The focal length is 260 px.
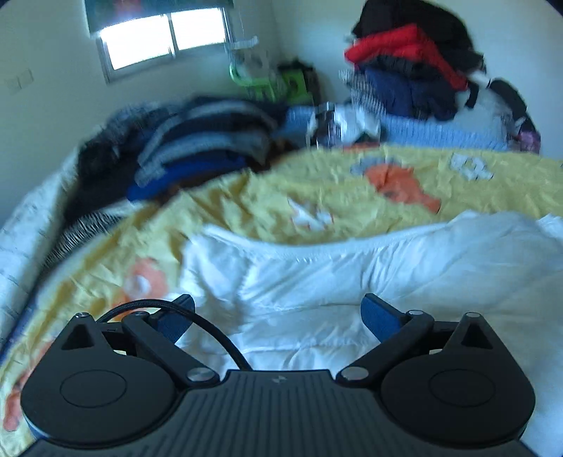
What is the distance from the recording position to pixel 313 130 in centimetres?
60.0

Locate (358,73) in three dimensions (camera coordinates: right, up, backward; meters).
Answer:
(0.443, 0.884, -1.211)

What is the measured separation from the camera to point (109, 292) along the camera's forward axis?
30.1 cm

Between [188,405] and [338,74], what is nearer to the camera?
[188,405]

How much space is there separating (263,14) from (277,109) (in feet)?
6.528

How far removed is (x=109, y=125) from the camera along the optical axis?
0.604 meters

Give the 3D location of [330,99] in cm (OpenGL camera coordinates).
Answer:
(44.6, 115.5, -203.1)

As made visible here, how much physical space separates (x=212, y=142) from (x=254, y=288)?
0.321 meters

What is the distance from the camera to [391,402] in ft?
0.151

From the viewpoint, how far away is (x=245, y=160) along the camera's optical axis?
1.430 feet

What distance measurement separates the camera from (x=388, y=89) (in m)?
1.063

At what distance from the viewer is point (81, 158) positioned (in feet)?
1.766

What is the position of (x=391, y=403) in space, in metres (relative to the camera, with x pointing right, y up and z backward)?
(0.025, -0.038, -0.046)

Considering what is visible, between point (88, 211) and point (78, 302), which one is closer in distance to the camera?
point (78, 302)

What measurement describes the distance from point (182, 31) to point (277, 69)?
891 millimetres

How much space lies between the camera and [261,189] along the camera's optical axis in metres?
0.409

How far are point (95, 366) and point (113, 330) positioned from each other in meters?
0.030

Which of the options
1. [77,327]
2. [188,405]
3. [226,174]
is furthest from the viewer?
[226,174]

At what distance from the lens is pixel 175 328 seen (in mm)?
110

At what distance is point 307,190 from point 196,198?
6.53 inches

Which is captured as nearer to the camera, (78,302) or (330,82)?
(78,302)

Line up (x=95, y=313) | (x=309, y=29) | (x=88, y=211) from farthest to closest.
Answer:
(x=309, y=29) → (x=88, y=211) → (x=95, y=313)

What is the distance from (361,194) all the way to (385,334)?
0.943ft
